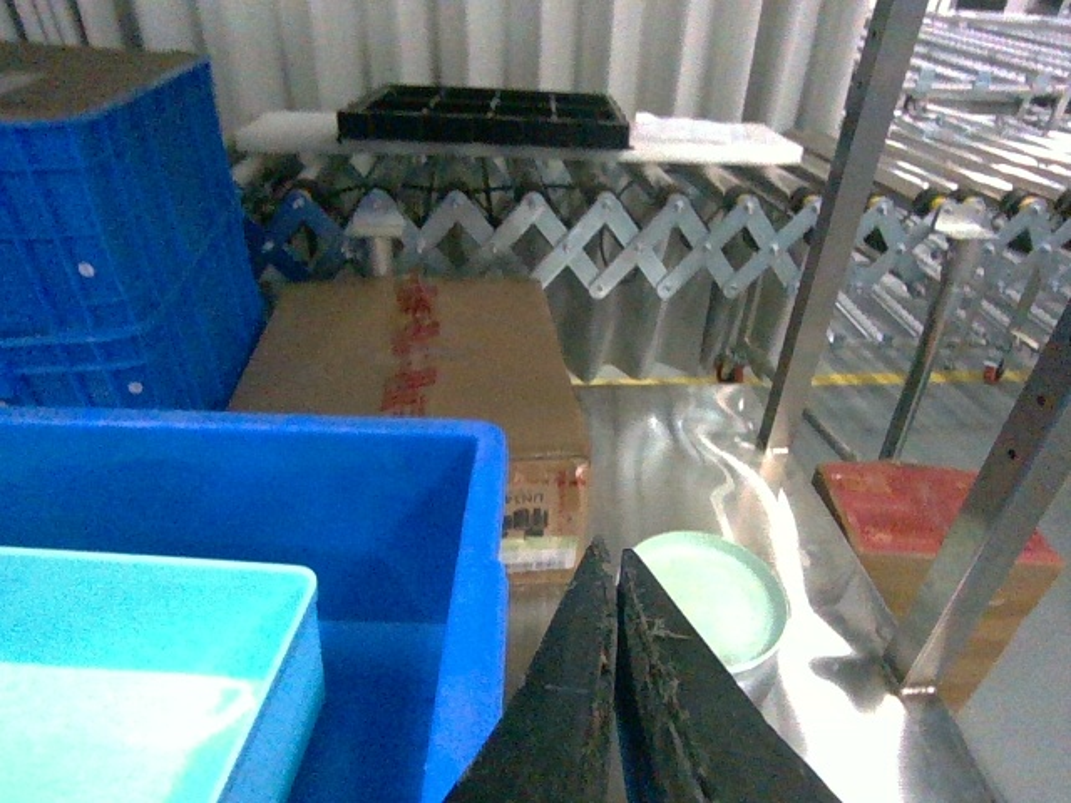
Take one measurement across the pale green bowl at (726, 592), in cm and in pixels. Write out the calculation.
True size: about 18.0 cm
Edges: (678, 530), (775, 653)
Apparent size = sqrt((775 - 678)^2 + (653 - 530)^2) = 157 px
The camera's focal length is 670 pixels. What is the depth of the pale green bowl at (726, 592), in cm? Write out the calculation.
Distance = focal length * true size / apparent size = 670 * 18.0 / 157 = 76.8 cm
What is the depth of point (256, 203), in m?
1.019
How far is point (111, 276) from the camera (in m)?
0.523
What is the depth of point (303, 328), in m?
0.873
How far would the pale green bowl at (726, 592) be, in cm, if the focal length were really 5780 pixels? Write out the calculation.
Distance = focal length * true size / apparent size = 5780 * 18.0 / 157 = 662.7 cm
